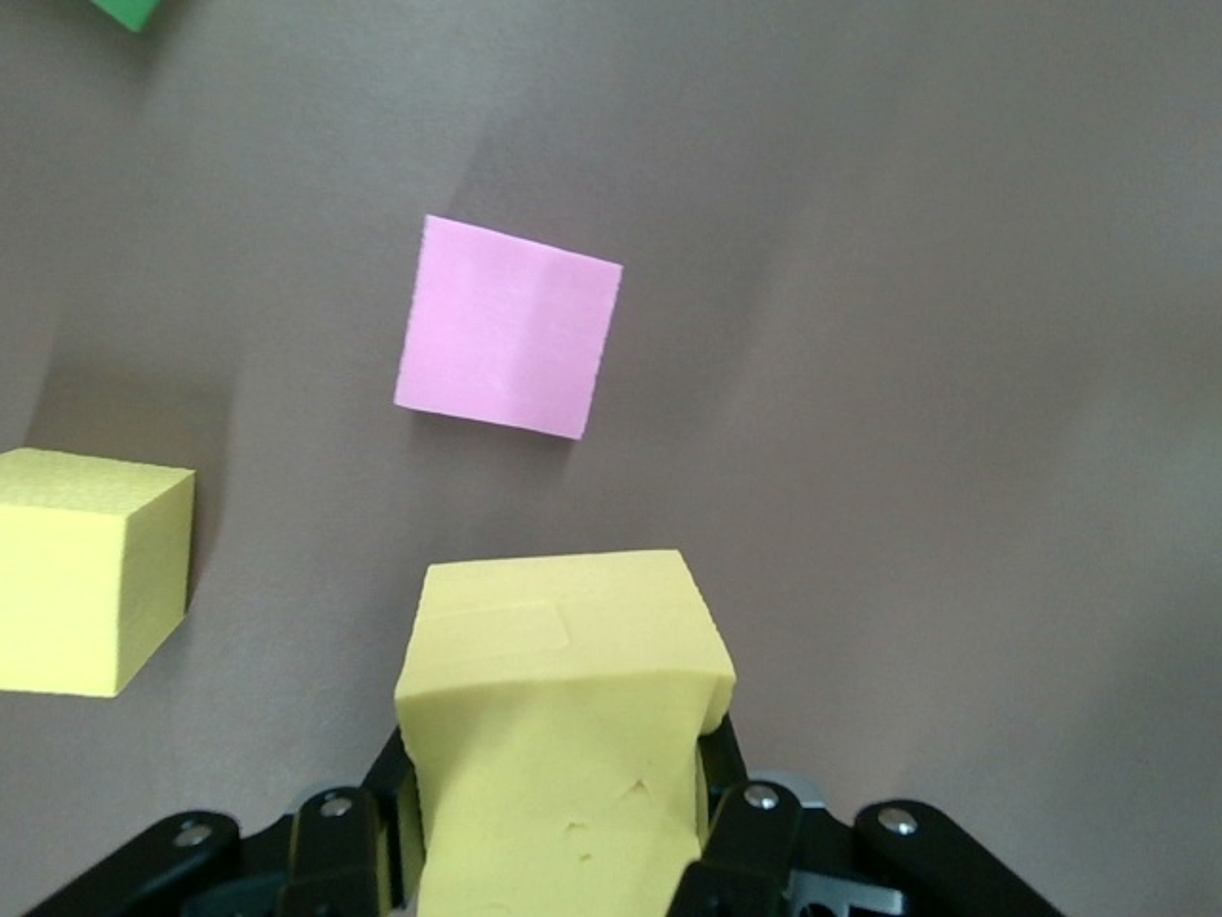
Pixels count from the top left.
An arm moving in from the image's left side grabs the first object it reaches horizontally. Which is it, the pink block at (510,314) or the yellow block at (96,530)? the yellow block
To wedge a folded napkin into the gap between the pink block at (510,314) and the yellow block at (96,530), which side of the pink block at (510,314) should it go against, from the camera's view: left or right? left
